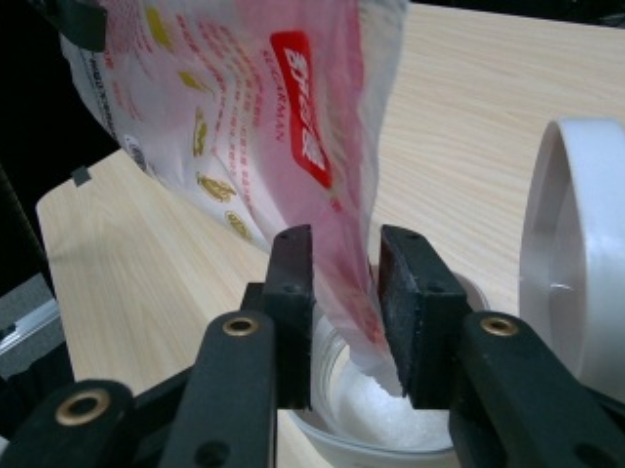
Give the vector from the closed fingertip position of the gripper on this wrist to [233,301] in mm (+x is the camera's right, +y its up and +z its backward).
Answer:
(-70, -46, -218)

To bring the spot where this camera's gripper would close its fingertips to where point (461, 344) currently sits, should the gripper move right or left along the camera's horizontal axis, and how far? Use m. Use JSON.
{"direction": "right", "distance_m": 0.017}

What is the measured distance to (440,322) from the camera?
0.250 ft

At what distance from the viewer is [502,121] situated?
0.382 m

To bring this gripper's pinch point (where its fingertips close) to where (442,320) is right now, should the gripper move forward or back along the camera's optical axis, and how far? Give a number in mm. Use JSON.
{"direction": "back", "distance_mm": 36}

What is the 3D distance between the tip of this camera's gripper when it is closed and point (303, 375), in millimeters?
41

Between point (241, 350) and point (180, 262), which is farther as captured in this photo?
point (180, 262)

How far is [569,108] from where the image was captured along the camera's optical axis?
369 mm

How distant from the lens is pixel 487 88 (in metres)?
0.424

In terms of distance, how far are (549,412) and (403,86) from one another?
0.467m

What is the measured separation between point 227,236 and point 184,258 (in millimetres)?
43

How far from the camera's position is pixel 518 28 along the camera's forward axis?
0.487 metres

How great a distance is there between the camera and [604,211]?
76 millimetres

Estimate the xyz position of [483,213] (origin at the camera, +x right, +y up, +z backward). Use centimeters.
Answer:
(12.7, 1.5, -31.7)

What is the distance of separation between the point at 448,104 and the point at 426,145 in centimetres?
6.7

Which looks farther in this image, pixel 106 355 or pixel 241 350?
pixel 106 355

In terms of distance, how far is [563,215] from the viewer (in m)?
0.131

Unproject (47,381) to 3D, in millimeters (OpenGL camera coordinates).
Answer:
(-269, -150, -426)

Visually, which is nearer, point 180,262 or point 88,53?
point 88,53

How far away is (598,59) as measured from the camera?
404 millimetres

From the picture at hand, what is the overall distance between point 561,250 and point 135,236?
15.38 inches

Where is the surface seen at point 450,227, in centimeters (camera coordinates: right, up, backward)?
(10.3, 0.5, -31.7)

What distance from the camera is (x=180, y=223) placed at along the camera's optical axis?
41.9 cm

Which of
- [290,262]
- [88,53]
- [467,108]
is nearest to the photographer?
[290,262]

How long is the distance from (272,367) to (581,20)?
182.7cm

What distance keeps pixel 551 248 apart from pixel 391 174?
0.245 m

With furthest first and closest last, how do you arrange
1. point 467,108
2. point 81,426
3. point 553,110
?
point 467,108 > point 553,110 > point 81,426
